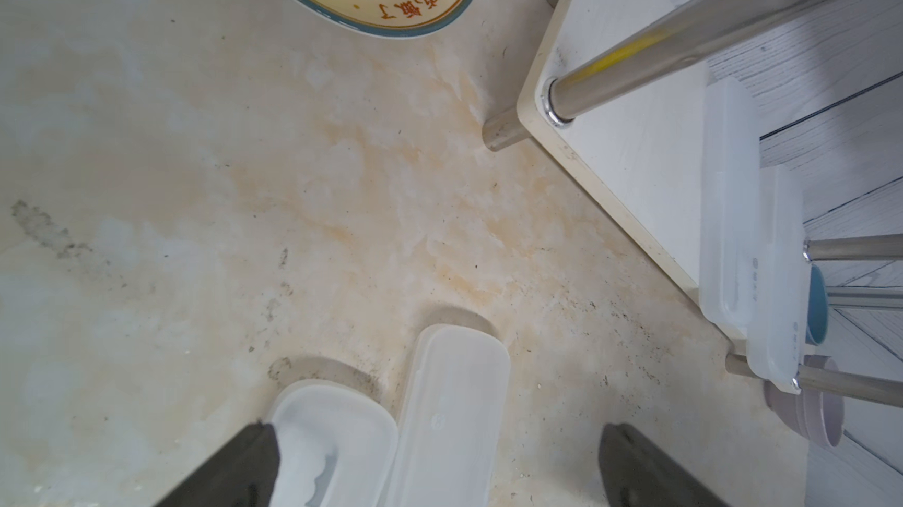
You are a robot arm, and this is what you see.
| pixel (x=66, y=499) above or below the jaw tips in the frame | below |
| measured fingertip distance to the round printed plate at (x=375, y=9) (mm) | 222 |
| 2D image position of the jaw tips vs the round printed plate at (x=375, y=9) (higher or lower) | lower |
